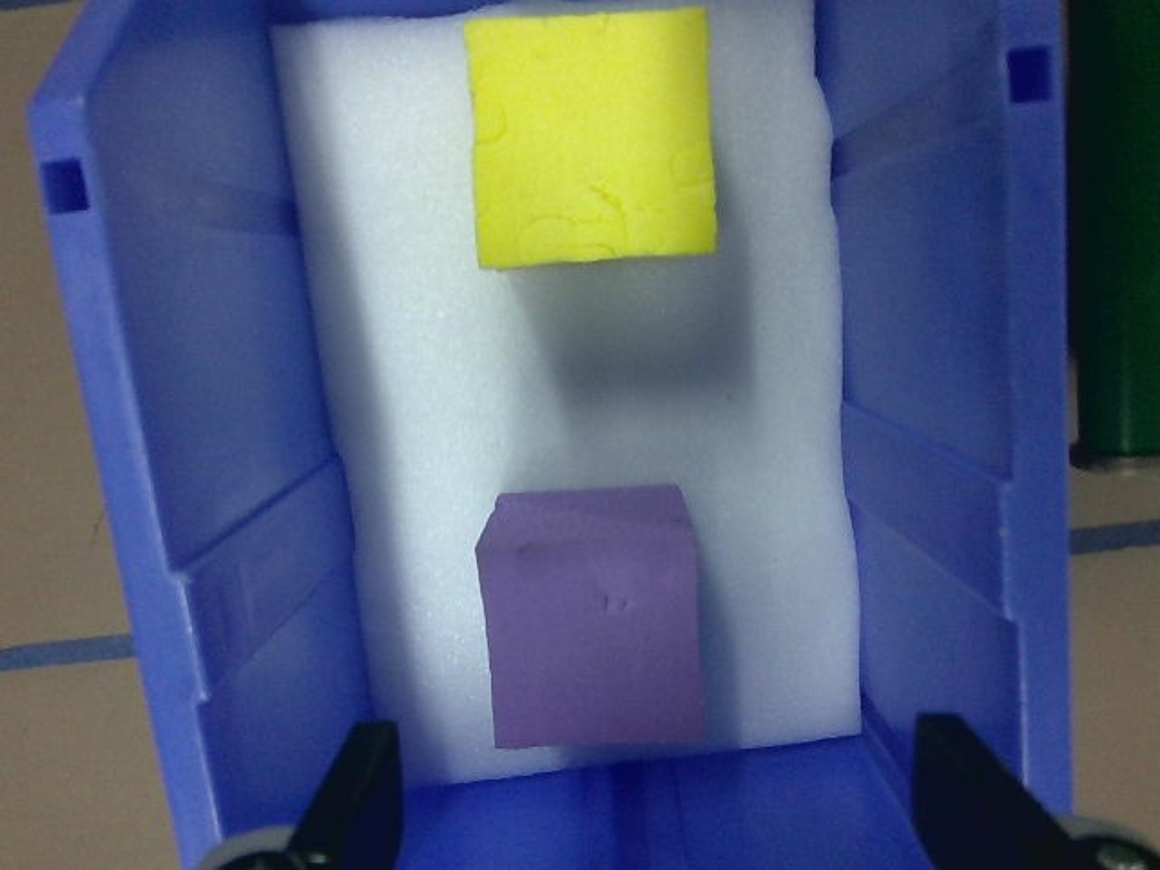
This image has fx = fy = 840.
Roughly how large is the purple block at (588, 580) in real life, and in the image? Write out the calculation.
Physical size ~ 7.8 cm
Edges: (584, 490), (597, 747)
Apparent size = sqrt((597 - 584)**2 + (747 - 490)**2) = 257 px
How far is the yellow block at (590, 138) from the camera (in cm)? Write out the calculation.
Physical size ~ 5.8 cm
Edges: (474, 145), (711, 131)
Apparent size = sqrt((711 - 474)**2 + (145 - 131)**2) = 237 px
Depth = focal length * physical size / apparent size = 840 * 5.8 / 237 = 20.6 cm
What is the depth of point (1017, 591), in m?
0.179
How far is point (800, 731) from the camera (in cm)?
29.5
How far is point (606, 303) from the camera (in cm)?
27.1
